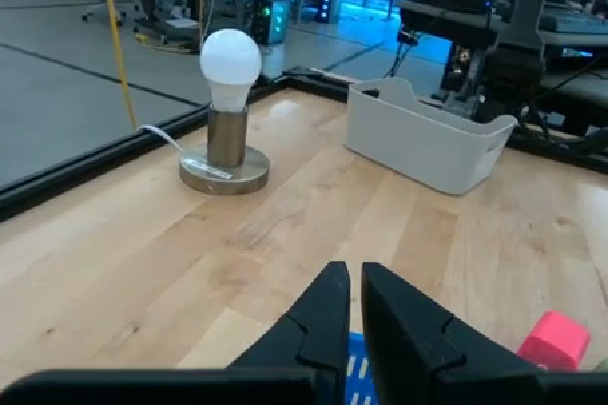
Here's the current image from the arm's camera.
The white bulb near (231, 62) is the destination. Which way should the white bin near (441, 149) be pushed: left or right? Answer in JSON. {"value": "left"}
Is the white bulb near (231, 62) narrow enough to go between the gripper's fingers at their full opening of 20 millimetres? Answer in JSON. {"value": false}
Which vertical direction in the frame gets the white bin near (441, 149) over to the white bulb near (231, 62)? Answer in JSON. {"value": "up"}
